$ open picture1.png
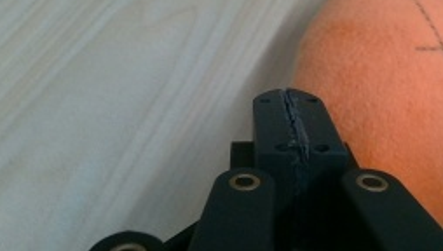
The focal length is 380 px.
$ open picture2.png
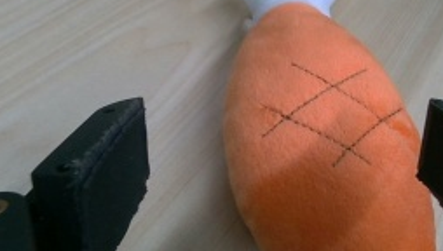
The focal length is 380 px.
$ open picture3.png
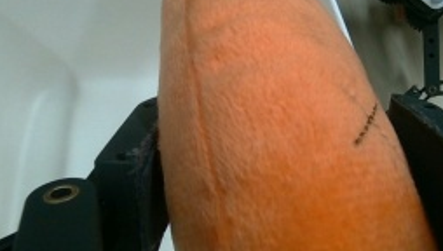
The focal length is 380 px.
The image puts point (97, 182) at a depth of 7.3 cm.
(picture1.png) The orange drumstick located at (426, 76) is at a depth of 8.9 cm.
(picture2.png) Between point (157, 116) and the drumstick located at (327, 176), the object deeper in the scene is point (157, 116).
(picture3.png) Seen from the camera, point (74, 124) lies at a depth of 26.5 cm.
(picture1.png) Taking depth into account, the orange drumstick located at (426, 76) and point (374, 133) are 2.0 cm apart.
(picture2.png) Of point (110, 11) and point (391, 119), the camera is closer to point (391, 119).
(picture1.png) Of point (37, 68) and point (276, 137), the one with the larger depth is point (37, 68).
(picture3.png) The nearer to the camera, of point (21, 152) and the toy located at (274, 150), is the toy located at (274, 150).
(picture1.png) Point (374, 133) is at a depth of 8.9 cm.
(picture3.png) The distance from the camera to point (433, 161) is 7.7 cm.
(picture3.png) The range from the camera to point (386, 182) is 6.6 cm.
